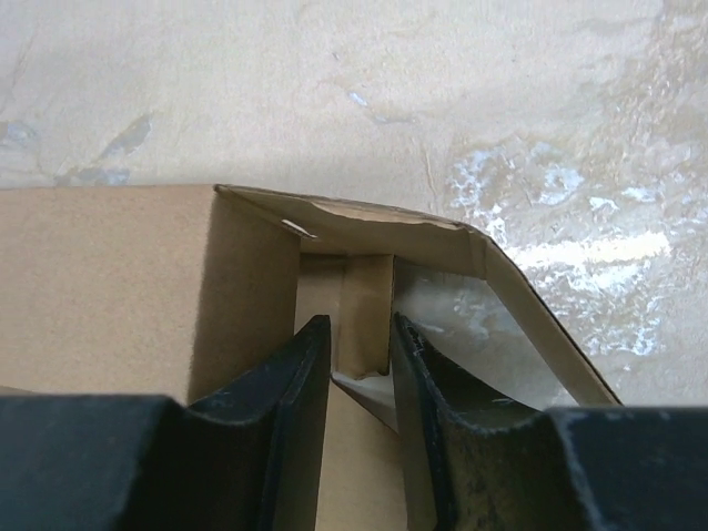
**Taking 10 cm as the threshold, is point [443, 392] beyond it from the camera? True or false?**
False

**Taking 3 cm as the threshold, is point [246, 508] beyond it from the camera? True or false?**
True

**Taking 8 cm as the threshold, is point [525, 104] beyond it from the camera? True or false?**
True

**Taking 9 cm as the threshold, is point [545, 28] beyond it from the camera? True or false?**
True

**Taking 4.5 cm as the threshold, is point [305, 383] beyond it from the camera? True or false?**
True

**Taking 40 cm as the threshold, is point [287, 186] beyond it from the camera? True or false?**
False

